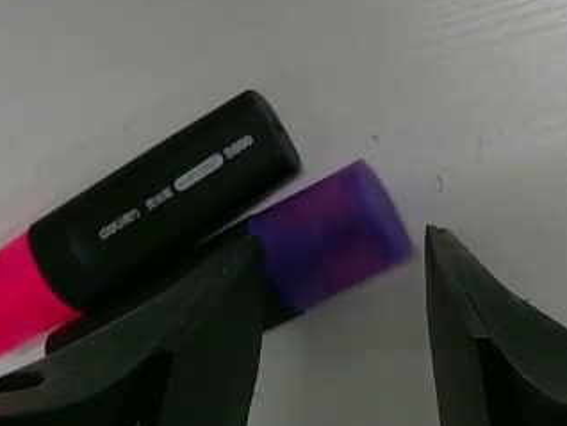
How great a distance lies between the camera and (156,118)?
0.192 m

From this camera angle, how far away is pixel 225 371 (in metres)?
0.112

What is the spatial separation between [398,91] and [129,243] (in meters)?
0.077

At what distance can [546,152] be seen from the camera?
0.159 meters

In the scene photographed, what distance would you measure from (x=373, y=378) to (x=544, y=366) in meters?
0.110

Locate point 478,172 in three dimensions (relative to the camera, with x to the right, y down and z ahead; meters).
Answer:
(0.047, -0.010, 0.165)

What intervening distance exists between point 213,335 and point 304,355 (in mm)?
88

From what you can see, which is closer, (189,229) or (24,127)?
(189,229)

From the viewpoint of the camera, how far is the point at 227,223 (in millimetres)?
183

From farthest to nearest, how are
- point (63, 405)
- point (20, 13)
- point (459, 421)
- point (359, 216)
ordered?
point (20, 13) > point (359, 216) > point (459, 421) > point (63, 405)

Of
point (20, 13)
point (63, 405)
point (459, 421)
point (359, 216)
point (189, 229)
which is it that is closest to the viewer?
point (63, 405)

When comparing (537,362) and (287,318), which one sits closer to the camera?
(537,362)

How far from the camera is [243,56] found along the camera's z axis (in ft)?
0.594

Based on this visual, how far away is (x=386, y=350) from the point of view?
0.180 m

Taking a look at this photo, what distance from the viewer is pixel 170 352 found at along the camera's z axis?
88mm

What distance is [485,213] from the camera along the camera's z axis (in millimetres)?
166

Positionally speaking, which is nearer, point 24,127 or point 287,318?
point 287,318

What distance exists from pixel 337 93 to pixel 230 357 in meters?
0.081

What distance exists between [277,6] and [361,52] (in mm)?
25

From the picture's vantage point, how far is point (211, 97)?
18.6cm

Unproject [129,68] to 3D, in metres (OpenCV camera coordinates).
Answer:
(-0.041, -0.039, 0.193)

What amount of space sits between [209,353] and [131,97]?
0.110 m

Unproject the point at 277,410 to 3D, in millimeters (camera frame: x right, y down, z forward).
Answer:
(-1, 52, 193)
